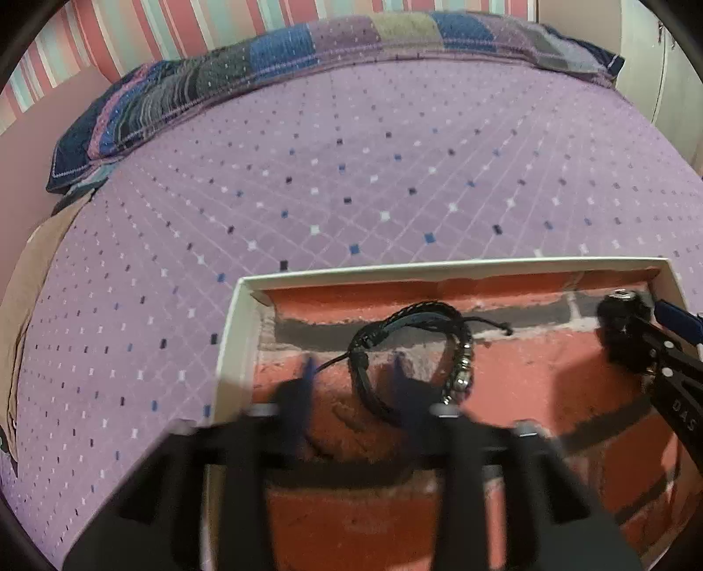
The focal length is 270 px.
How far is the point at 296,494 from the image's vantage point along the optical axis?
0.362 feet

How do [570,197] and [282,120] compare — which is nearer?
[570,197]

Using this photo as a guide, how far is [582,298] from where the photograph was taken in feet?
0.45

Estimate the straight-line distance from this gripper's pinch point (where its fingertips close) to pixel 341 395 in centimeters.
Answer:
2.4

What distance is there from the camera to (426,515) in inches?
3.78

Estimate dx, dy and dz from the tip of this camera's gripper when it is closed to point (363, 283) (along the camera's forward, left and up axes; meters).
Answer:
(0.013, -0.006, 0.037)

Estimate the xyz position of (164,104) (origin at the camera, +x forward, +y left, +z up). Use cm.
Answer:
(49.3, 53.7, 52.4)

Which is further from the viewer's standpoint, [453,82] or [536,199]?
[453,82]

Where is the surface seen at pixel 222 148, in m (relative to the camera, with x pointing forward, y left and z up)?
(0.334, 0.195, 0.210)

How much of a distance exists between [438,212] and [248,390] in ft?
0.58

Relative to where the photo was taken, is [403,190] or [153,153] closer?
[403,190]

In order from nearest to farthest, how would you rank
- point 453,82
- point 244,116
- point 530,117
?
point 530,117 < point 453,82 < point 244,116

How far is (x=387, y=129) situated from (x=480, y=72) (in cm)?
40.7

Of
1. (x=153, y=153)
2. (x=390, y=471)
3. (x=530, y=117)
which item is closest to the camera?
(x=390, y=471)

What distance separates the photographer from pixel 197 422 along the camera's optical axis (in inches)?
5.49

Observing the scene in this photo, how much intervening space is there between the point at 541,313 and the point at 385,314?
0.331 feet

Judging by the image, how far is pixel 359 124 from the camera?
28.9 cm

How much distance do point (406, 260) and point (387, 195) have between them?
0.219ft

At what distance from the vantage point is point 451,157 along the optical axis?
22.8 centimetres

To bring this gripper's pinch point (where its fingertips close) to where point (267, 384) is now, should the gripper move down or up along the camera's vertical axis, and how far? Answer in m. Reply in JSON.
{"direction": "down", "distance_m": 0.021}

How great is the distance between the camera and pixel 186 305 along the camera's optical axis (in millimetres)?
190

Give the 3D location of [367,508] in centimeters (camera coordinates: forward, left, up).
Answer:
(10.3, -0.8, -11.1)

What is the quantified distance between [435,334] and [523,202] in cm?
14.4

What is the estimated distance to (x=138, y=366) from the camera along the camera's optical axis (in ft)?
0.55

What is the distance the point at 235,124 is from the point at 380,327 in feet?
1.50

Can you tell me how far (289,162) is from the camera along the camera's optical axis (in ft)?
0.87

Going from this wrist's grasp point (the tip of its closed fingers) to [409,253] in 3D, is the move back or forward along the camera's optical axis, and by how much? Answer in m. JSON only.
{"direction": "forward", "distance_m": 0.047}
